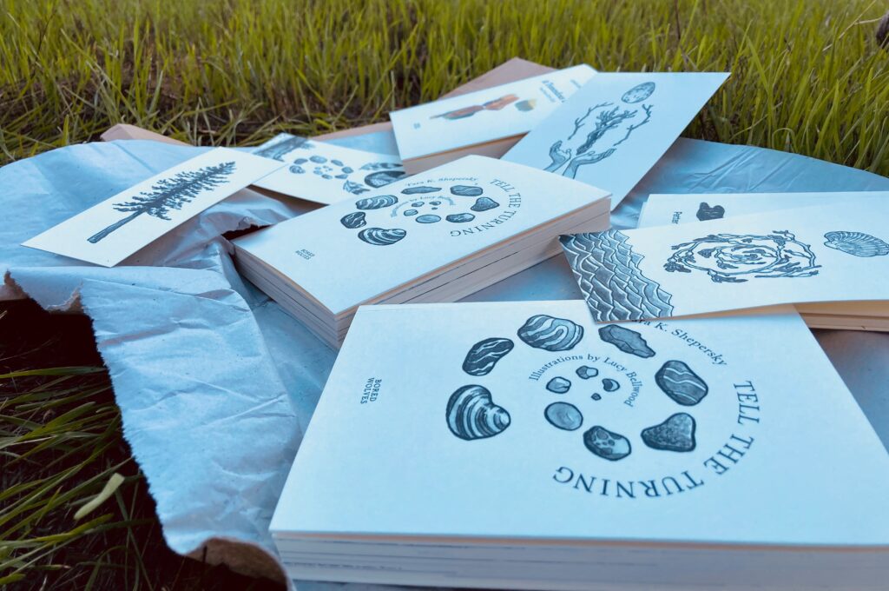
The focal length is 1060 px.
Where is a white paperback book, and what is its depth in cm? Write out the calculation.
Position in the image: (418, 238)
Endpoints: (250, 279), (604, 193)
Size in the image = sqrt((604 - 250)^2 + (279 - 193)^2) = 364 px
Actual size: about 20.0 cm
Depth = focal length * actual size / size in the image = 1060 * 20.0 / 364 = 58.2 cm
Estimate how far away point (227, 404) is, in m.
0.479
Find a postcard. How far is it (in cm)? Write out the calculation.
Position in the image: (152, 207)
Endpoints: (24, 246), (274, 160)
Size in the image = sqrt((274 - 24)^2 + (246 - 160)^2) = 264 px
Actual size: about 15.1 cm
Depth = focal length * actual size / size in the image = 1060 * 15.1 / 264 = 60.6 cm
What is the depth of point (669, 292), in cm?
51.1
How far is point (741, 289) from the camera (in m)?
0.503
